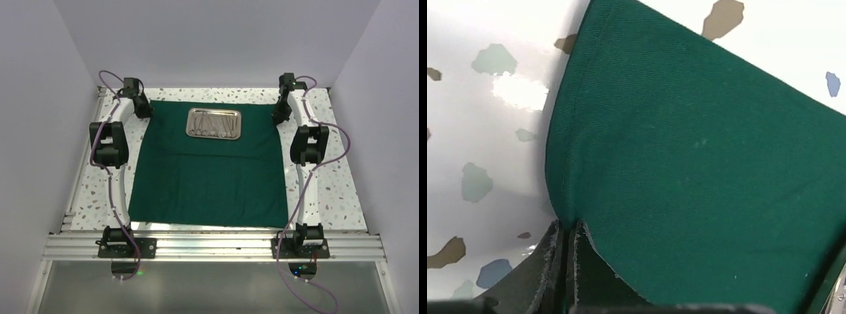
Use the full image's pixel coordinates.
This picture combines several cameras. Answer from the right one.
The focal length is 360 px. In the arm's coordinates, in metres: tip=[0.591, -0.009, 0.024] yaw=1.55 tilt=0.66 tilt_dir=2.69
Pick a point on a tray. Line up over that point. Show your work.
Tray: pixel (844, 309)
Where the gripper would land: (568, 222)
Gap right in the image ~ 0.173 m
Gap up in the image ~ -0.075 m
Image right, in the arm's axes = (cos(yaw), sin(yaw)) = (cos(1.55), sin(1.55)) = (0.021, 1.000)
Image up, in the arm's axes = (-sin(yaw), cos(yaw)) = (-1.000, 0.021)
Move = gap right * image right + gap up * image up = 0.173 * (0.021, 1.000) + (-0.075) * (-1.000, 0.021) = (0.079, 0.171) m
New position = tip + move = (0.591, -0.009) + (0.079, 0.171) = (0.670, 0.162) m
Length of the move = sqrt(0.079**2 + 0.171**2) = 0.188 m
Lined up before the move (within 0.02 m)? 0.188 >= 0.02, so no
